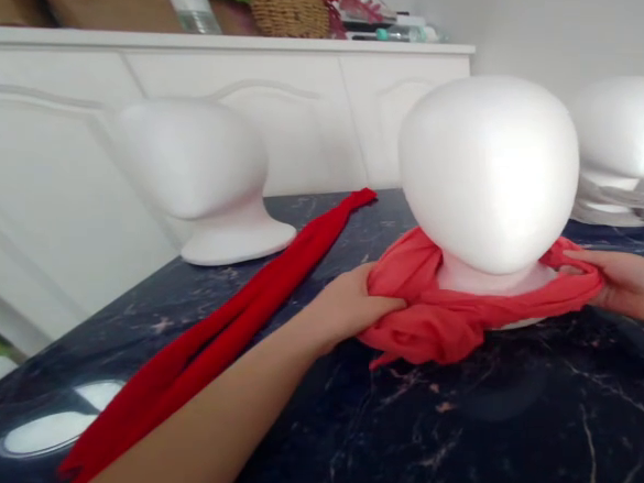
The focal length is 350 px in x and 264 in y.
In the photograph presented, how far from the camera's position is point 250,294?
1.510 feet

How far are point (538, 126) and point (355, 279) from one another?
230 mm

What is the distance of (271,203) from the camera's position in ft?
3.044

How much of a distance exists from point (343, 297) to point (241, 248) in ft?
0.997

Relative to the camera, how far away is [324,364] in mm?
317

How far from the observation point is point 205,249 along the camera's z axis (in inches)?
23.76

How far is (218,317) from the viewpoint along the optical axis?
17.01 inches

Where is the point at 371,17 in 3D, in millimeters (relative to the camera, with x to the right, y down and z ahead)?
(113, -708, 837)

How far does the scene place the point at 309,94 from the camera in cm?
86.4

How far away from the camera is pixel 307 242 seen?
0.589 m

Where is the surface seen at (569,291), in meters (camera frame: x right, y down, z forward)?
(0.210, 0.060, 0.254)

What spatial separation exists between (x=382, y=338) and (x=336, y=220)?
1.390ft

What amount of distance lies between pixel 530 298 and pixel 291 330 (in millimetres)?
195

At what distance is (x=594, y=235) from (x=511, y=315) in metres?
0.315

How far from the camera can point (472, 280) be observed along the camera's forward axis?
31.2 centimetres

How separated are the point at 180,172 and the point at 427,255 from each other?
32.7 centimetres

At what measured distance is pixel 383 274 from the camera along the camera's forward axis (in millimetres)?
334

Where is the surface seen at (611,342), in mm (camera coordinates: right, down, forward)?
(247, 123, 243)
